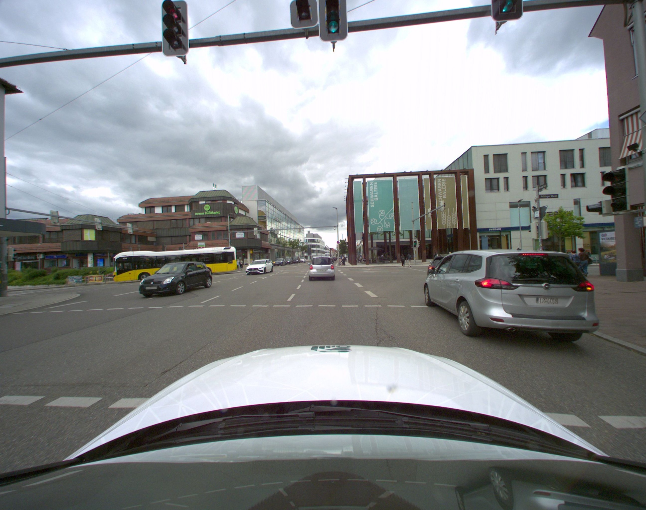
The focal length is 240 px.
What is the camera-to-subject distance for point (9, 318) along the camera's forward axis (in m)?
7.23

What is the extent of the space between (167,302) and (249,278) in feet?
31.6

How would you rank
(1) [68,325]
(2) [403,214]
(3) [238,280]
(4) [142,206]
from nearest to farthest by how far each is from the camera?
(1) [68,325] < (3) [238,280] < (2) [403,214] < (4) [142,206]

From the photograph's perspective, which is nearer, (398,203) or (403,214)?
(403,214)

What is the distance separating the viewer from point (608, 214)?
5.00 meters

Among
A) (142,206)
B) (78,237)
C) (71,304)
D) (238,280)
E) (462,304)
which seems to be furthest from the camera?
(142,206)

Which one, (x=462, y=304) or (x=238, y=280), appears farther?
(x=238, y=280)

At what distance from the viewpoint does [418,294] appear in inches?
363

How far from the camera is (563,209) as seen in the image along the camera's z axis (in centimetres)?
3019

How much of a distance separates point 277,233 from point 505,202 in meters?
33.9

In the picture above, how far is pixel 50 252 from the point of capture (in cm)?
3774

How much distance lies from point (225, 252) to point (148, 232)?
31.1 metres

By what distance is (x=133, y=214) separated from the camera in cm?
5174

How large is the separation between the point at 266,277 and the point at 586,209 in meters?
16.5

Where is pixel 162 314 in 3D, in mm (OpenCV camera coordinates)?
(-4492, 1628, 6594)

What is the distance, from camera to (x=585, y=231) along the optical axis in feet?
96.5

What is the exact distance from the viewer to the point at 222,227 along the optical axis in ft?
145

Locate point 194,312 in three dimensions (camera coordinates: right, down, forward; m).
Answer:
(-3.69, 1.62, 6.69)

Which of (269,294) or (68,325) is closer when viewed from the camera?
(68,325)

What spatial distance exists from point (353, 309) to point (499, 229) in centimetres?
3799

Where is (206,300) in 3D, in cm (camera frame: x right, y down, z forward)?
(-438, 167, 877)

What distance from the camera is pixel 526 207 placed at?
3576 centimetres

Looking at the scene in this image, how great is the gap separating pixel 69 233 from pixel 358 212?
43.4 metres
